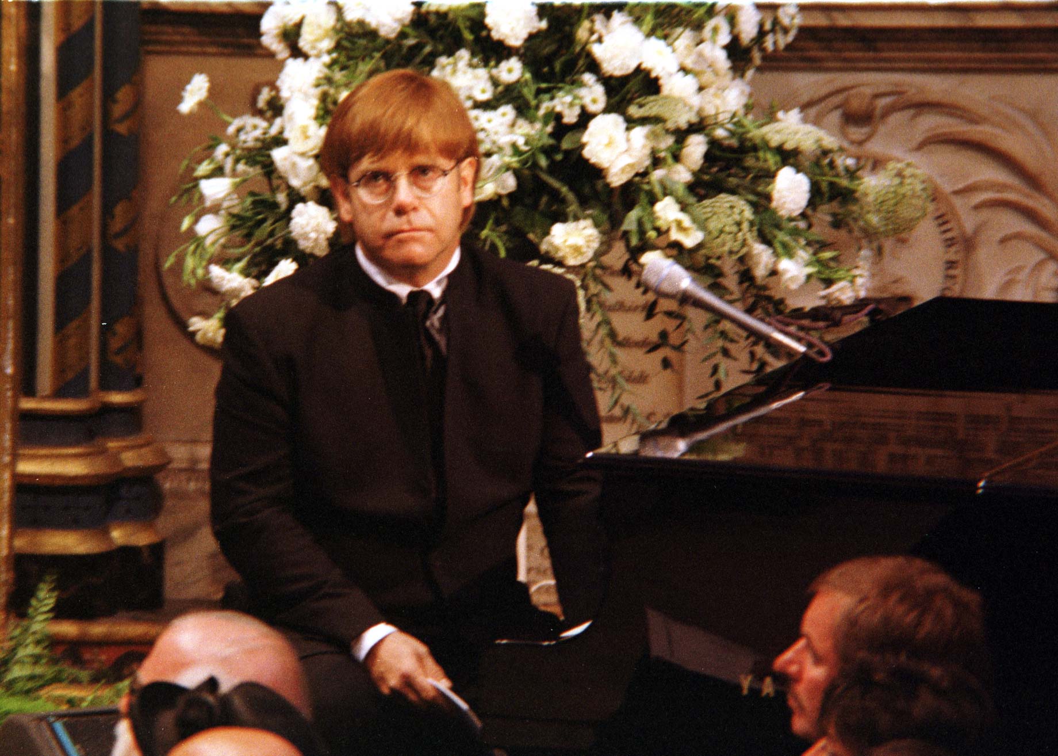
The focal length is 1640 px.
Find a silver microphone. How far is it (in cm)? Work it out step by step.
Location: (707, 301)
Opposite edges: (643, 267), (804, 351)
Span in the image = √((804 - 643)² + (351 - 267)²) = 182 px
Real span ≈ 21.2 cm
Depth = focal length · real span / span in the image = 1640 · 21.2 / 182 = 191.0 cm
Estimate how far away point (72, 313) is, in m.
2.941
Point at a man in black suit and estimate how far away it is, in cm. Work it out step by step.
Location: (402, 426)
Opposite edges: (391, 749), (413, 76)
Span in the image = √((413 - 391)² + (749 - 76)²) = 673 px
Real span ≈ 87.0 cm
Depth = focal length · real span / span in the image = 1640 · 87.0 / 673 = 212.0 cm
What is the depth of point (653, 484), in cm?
177.6
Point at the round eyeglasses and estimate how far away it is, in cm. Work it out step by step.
Location: (388, 182)
Opposite edges: (355, 189), (462, 161)
Span in the image = √((462 - 355)² + (189 - 161)²) = 111 px
Real span ≈ 14.2 cm
Depth = focal length · real span / span in the image = 1640 · 14.2 / 111 = 209.8 cm
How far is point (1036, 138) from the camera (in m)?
2.823
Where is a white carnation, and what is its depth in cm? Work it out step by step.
Location: (618, 45)
Opposite edges: (617, 11), (619, 75)
Span in the image = √((619 - 617)² + (75 - 11)²) = 64 px
Real span ≈ 9.0 cm
Depth = focal length · real span / span in the image = 1640 · 9.0 / 64 = 230.6 cm
